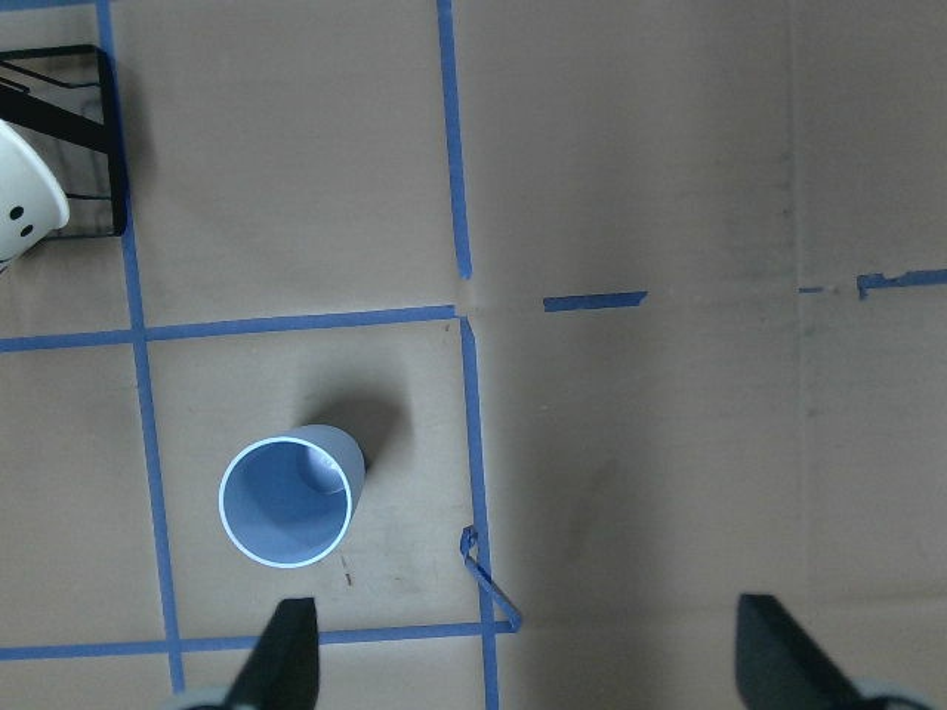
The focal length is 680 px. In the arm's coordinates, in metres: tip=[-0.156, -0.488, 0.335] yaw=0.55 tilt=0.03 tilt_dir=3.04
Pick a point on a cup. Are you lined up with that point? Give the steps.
Cup: at (290, 488)
Where the gripper would land: (505, 396)
Gap right in the picture ≈ -0.154 m
Gap up in the picture ≈ -0.062 m
Picture right, in the arm's axes = (cos(yaw), sin(yaw)) = (cos(0.55), sin(0.55)) = (0.853, 0.523)
Picture up, in the arm's axes = (-sin(yaw), cos(yaw)) = (-0.523, 0.853)
Move = gap right × picture right + gap up × picture up = -0.154 × (0.853, 0.523) + (-0.062) × (-0.523, 0.853) = (-0.099, -0.133) m
New position = tip + move = (-0.156, -0.488) + (-0.099, -0.133) = (-0.255, -0.621) m
Distance to move = √((-0.099)² + (-0.133)²) = 0.166 m
Lined up (within 0.02 m)? 0.166 ≥ 0.02, so no
